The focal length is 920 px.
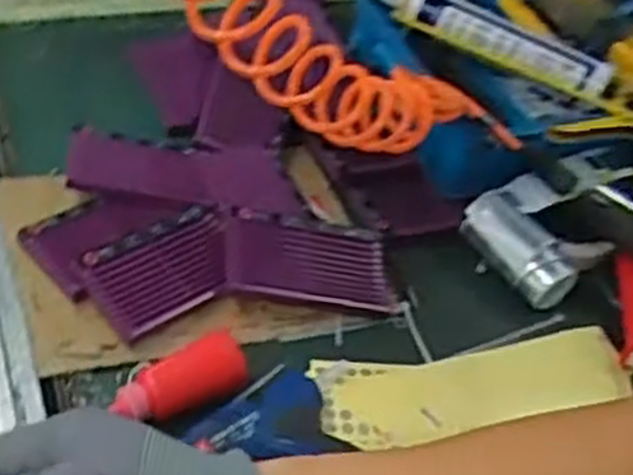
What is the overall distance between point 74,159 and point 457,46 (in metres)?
0.45

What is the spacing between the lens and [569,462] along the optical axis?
1.291 ft

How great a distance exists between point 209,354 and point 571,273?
1.174 ft

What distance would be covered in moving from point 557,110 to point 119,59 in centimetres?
48.8

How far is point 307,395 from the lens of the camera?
730 mm

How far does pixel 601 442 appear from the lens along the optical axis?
40.2 cm

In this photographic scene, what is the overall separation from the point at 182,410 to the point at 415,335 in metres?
0.25

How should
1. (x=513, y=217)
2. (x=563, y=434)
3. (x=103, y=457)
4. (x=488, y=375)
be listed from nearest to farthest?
(x=103, y=457), (x=563, y=434), (x=488, y=375), (x=513, y=217)

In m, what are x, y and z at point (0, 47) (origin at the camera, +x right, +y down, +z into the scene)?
(-0.351, -0.212, 1.004)

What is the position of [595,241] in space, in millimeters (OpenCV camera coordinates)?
(263, 6, 940)

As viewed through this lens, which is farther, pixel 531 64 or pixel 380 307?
pixel 531 64

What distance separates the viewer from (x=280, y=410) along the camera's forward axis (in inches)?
27.86

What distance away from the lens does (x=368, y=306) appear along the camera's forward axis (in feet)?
2.75

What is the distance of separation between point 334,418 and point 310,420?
0.04 meters

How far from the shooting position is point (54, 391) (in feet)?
2.35

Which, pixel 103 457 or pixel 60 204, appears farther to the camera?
pixel 60 204

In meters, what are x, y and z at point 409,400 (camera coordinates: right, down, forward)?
(0.075, 0.136, 0.775)

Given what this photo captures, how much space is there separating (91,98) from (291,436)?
0.49m

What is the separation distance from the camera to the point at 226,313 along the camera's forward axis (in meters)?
0.79

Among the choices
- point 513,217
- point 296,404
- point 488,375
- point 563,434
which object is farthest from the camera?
point 513,217

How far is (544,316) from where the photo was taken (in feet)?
2.90

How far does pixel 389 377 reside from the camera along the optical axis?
790mm

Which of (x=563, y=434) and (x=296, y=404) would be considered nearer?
(x=563, y=434)
